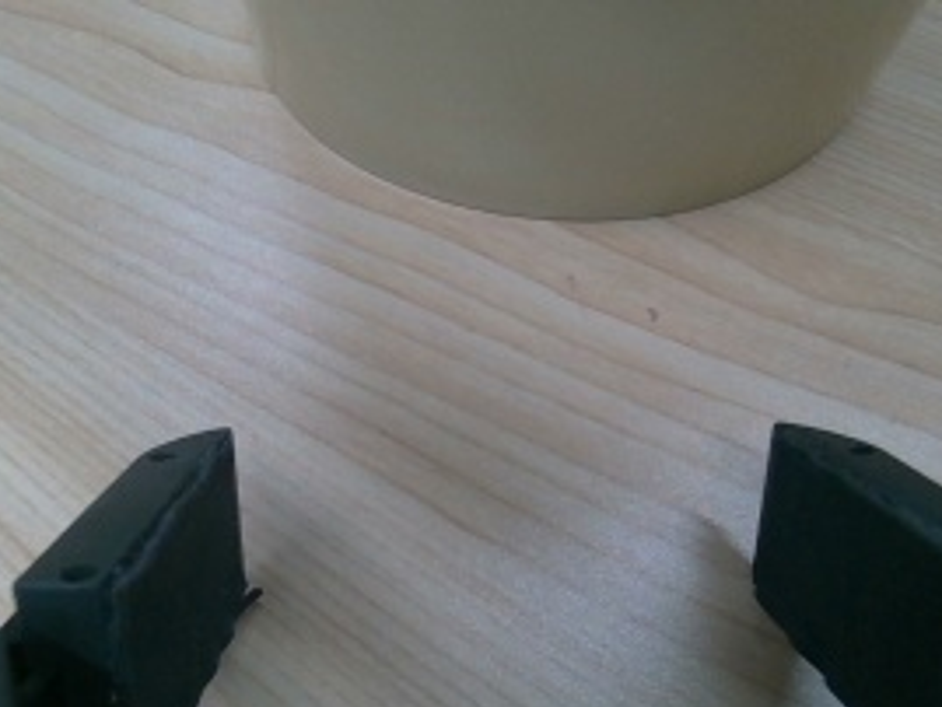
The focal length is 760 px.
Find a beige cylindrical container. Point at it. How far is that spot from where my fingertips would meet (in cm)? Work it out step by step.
Where the fingertips would meet: pixel (493, 463), depth ~ 11.2 cm
Beige cylindrical container: pixel (562, 110), depth ~ 11.8 cm
Forward = object depth - fingertip depth = 11.8 - 11.2 = 0.6 cm
Right of the fingertips ~ 1.1 cm
Down from the fingertips ~ -5.5 cm
Distance = sqrt(forward**2 + right**2 + down**2) = sqrt(0.6**2 + 1.1**2 + (-5.5)**2) = 5.6 cm
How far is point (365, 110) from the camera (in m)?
0.13
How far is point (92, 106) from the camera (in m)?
0.15
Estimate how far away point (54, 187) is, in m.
0.14
